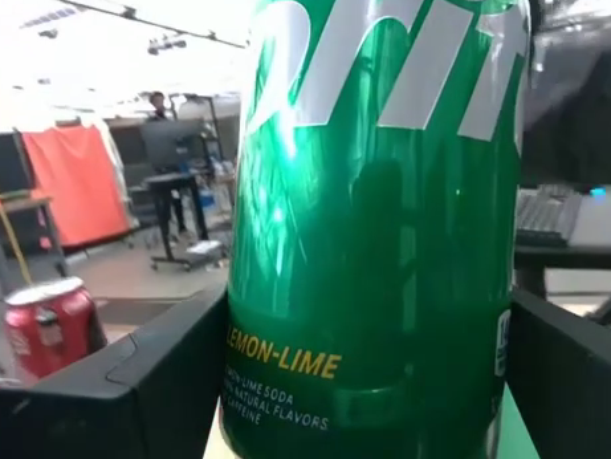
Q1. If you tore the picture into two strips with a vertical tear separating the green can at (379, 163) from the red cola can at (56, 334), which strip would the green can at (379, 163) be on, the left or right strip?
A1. right

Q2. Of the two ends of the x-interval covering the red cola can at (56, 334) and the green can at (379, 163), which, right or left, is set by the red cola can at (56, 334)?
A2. left

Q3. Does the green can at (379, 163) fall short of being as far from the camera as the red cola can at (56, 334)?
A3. yes

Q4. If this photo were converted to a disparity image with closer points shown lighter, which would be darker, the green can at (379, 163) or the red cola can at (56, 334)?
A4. the red cola can

